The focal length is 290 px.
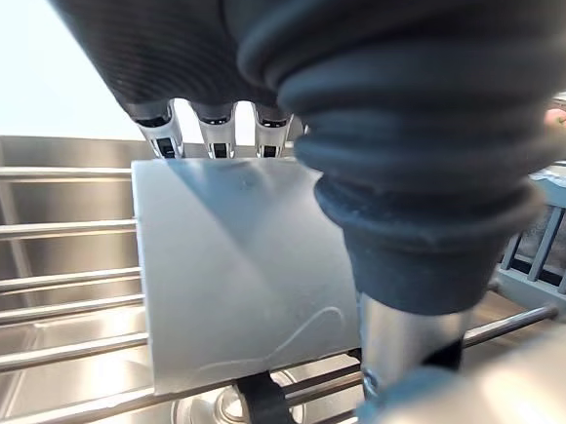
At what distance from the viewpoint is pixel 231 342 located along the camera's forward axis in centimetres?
8.1

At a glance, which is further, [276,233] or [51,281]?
[51,281]

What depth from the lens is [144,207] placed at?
79 millimetres

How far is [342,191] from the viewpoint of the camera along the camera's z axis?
0.204 ft

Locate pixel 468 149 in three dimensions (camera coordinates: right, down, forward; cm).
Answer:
(3.0, -1.0, 4.7)

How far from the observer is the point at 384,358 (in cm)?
7.1

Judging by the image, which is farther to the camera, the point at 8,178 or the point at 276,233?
the point at 8,178

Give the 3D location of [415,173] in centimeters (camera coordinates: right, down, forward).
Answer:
(2.2, -0.6, 4.9)

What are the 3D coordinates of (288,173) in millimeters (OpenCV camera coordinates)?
(2, -12, 90)

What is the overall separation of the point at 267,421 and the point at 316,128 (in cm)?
8.1

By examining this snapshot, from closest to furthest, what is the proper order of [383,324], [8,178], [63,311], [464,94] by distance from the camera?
[464,94]
[383,324]
[63,311]
[8,178]

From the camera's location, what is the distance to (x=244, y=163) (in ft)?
0.288

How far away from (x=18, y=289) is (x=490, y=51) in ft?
0.569

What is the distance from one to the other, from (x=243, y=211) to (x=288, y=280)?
2.4 cm

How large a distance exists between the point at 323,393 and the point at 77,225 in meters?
0.149

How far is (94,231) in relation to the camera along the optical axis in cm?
16.7

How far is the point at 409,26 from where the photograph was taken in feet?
0.139

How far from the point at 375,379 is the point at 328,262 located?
33 mm

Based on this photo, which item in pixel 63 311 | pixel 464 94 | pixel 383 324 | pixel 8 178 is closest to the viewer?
pixel 464 94

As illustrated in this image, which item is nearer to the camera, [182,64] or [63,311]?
[182,64]

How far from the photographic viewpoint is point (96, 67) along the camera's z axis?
0.076 metres

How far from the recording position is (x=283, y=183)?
0.088 meters
